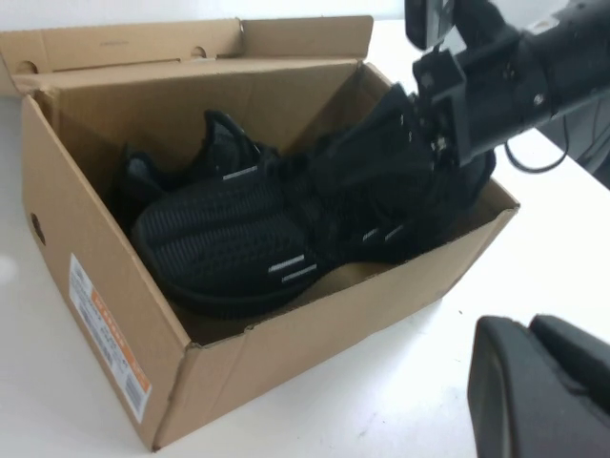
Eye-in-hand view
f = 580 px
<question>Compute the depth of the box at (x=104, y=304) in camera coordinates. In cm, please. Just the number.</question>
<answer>35.8</answer>
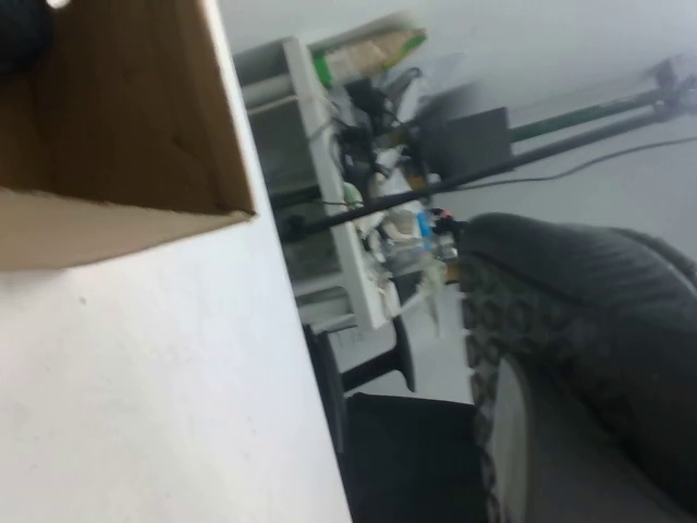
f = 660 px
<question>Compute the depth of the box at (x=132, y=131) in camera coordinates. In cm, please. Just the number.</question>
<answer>39.6</answer>
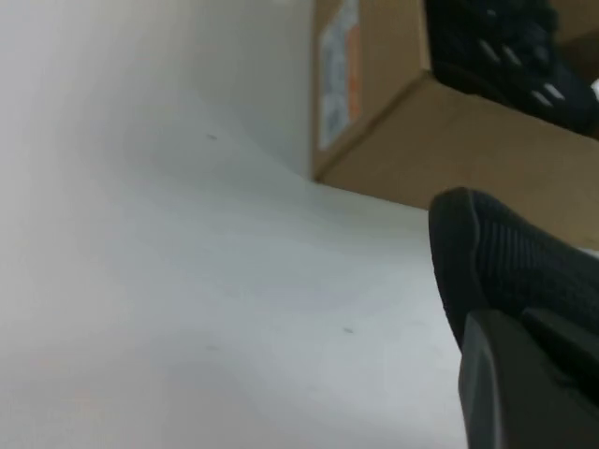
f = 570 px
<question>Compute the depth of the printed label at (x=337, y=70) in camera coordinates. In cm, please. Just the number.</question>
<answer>39.7</answer>
